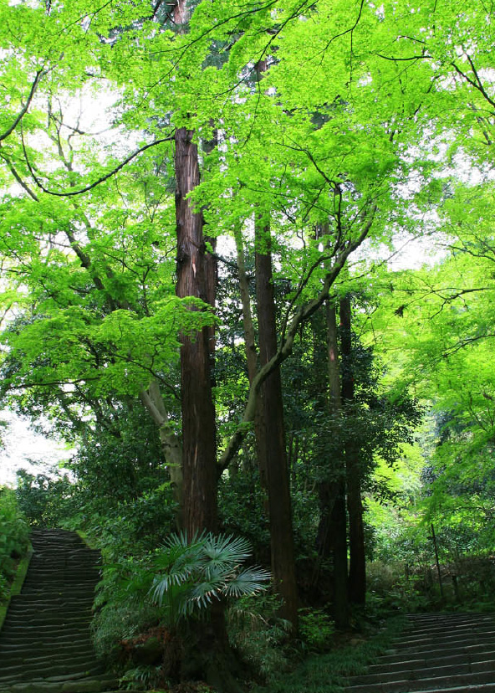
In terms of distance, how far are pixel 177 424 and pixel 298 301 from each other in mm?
3023

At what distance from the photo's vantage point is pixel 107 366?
9558 mm

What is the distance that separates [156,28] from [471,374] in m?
8.03

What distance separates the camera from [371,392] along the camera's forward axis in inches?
556

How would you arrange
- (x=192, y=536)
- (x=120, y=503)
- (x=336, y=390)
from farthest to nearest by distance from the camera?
(x=336, y=390), (x=120, y=503), (x=192, y=536)

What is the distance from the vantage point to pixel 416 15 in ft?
21.7

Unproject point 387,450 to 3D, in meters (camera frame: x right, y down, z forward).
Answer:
(2.79, 2.10, 12.45)

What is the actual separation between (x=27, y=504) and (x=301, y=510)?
1066 centimetres

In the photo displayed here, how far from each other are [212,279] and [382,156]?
19.9 ft

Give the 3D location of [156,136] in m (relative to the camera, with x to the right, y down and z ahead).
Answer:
(-1.65, -3.77, 11.06)

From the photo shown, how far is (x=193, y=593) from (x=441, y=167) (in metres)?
6.91

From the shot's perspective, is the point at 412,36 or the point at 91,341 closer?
the point at 412,36

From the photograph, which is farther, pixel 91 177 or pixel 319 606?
pixel 319 606

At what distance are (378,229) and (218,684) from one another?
6037mm

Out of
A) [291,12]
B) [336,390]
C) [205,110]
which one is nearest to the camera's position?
[291,12]

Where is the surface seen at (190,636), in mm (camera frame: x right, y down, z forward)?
(-692, 3480, 7211)

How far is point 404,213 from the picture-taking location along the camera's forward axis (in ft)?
27.2

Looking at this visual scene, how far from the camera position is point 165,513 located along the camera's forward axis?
9958 millimetres

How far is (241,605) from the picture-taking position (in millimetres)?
7721

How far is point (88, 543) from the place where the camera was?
16178 millimetres

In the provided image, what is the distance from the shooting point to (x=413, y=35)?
6.83 meters

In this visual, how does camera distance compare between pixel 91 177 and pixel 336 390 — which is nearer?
pixel 91 177

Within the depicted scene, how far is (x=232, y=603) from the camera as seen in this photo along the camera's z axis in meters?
7.75
